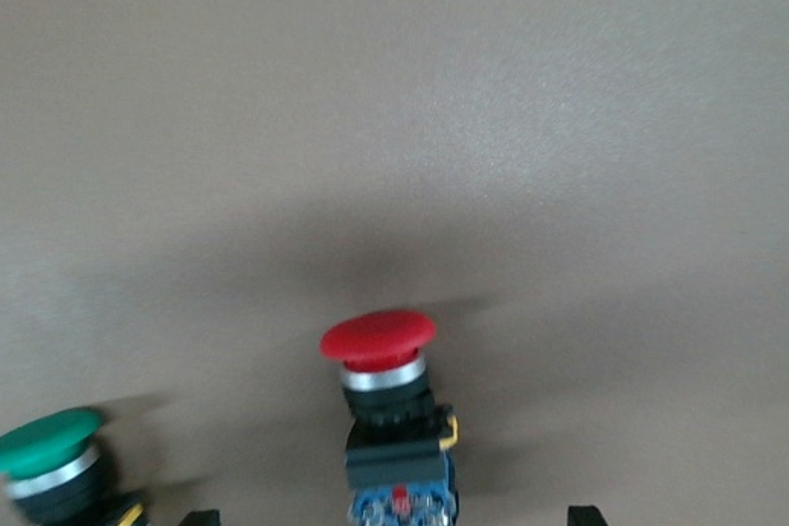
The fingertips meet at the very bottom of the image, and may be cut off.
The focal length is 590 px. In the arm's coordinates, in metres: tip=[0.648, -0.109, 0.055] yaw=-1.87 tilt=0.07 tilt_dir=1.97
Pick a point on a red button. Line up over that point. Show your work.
Red button: at (388, 440)
Spot straight below the gripper: (404, 476)
Offset right in the image: about -0.005 m
Offset up in the image: about 0.011 m
Image right, in the arm's axes = (cos(yaw), sin(yaw)) = (cos(-1.87), sin(-1.87)) = (-0.295, -0.956)
Image up, in the arm's axes = (-sin(yaw), cos(yaw)) = (0.956, -0.295)
Move = offset right * image right + offset up * image up = -0.005 * (-0.295, -0.956) + 0.011 * (0.956, -0.295) = (0.012, 0.002) m
Goal = tip + move = (0.648, -0.109) + (0.012, 0.002) = (0.660, -0.107) m
Length of the move = sqrt(0.012^2 + 0.002^2) = 0.012 m
Lined up before the move (within 0.02 m)? 0.012 < 0.02, so yes
